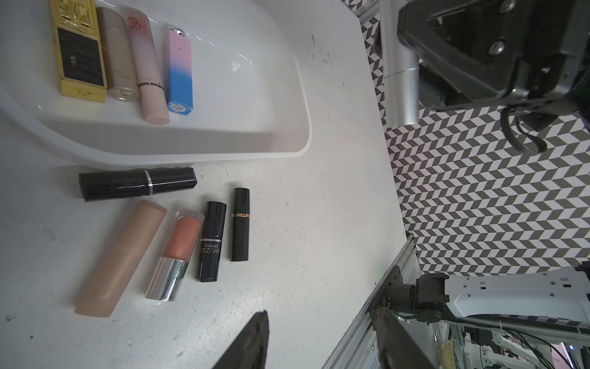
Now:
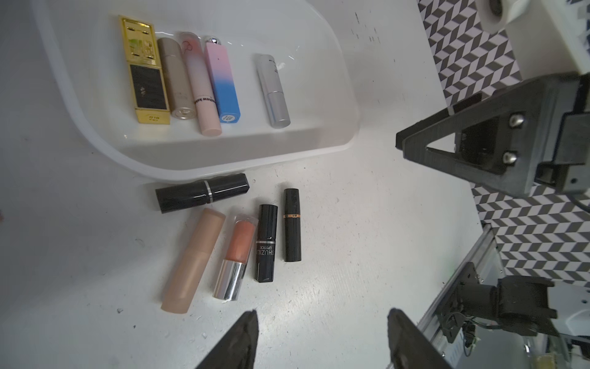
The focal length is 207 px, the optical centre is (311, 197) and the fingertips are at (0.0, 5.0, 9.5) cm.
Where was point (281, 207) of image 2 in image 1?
[230, 205]
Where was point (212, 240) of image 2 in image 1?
[149, 234]
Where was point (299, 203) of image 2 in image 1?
[249, 203]
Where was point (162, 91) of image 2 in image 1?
[99, 65]
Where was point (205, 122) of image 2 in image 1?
[150, 108]
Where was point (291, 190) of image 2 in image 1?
[241, 189]
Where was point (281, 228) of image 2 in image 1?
[229, 227]
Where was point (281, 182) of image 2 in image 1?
[231, 181]
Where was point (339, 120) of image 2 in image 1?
[293, 129]
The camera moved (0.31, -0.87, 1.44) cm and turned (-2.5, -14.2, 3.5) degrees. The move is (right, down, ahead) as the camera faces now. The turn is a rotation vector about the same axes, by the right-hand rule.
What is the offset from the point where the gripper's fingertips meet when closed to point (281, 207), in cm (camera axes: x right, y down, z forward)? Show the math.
Same point in image 1: (230, 205)
Lens distortion: small
Without the rotation = (230, 205) rotated by (2.5, 14.2, -3.5) degrees = (285, 199)
Parallax in y = 199 − 207 = -8 px, too small to triangulate
Depth ≈ 25.9 cm
Right of the camera = (x − centre x) × depth / focal length = (281 − 311) × 25.9 / 207 = -3.8 cm
Down from the camera = (y − centre y) × depth / focal length = (207 − 197) × 25.9 / 207 = 1.3 cm
From the fingertips = (right, down, depth) − fingertips = (-3.8, 1.3, 25.9) − (0.0, 5.0, 9.5) = (-3.8, -3.7, 16.4) cm
Between the fingers? no
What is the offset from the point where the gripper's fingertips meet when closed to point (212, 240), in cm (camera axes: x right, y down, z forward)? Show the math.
Same point in image 1: (149, 234)
Lens distortion: small, but non-square pixels can throw off triangulation
Depth ≈ 19.6 cm
Right of the camera ≈ -9.5 cm
Down from the camera ≈ 3.8 cm
From the fingertips = (right, down, depth) − fingertips = (-9.5, 3.8, 19.6) − (0.0, 5.0, 9.5) = (-9.5, -1.2, 10.1) cm
Between the fingers? no
